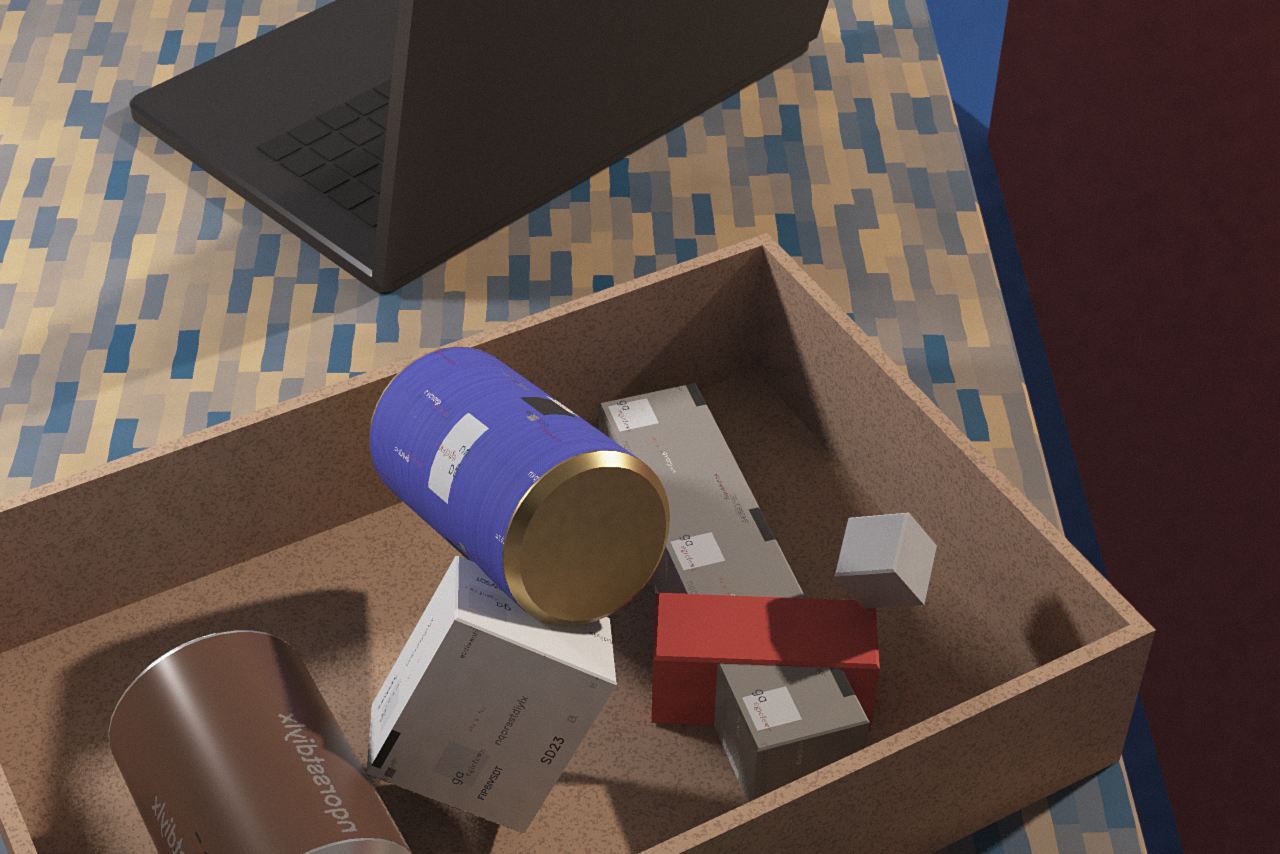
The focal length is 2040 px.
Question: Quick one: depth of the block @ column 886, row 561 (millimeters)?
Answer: It's 744 mm away.

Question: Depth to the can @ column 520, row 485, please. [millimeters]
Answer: Around 691 mm.

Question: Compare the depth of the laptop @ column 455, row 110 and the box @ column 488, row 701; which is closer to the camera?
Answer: The box is closer to the camera.

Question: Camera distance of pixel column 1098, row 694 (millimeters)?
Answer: It's roughly 729 mm from the lens.

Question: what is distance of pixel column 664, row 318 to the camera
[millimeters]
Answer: Roughly 876 mm from the viewpoint.

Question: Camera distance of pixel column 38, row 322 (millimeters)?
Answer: 953 mm or so.

